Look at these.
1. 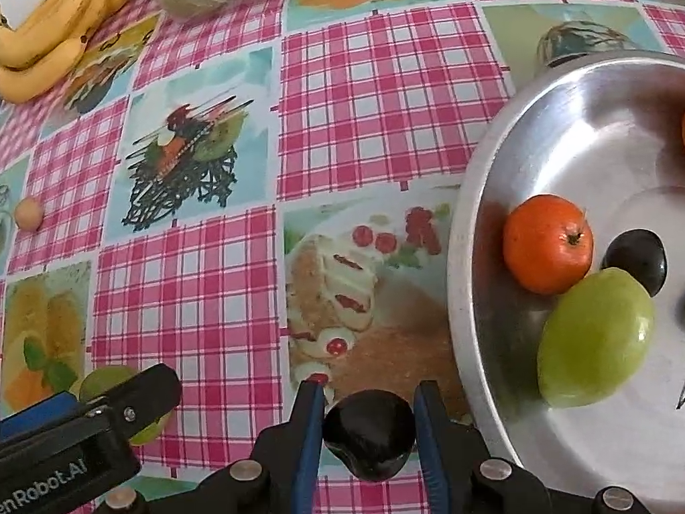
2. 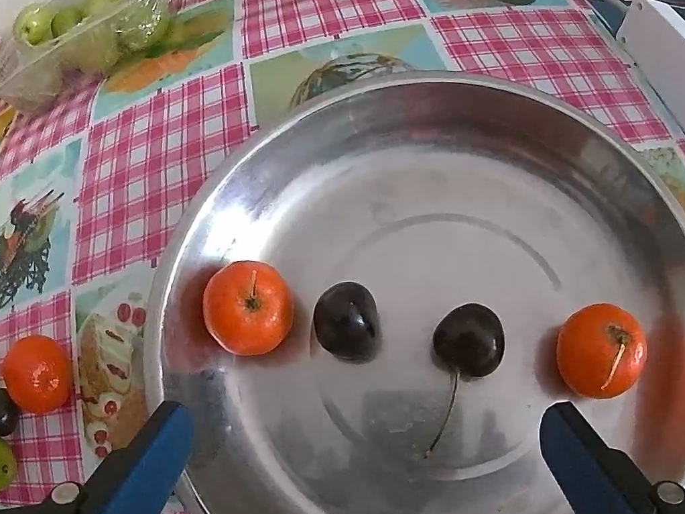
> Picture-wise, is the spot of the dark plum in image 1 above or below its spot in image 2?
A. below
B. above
A
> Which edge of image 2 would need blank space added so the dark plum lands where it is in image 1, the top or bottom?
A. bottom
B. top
B
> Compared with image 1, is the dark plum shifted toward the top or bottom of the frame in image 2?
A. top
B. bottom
A
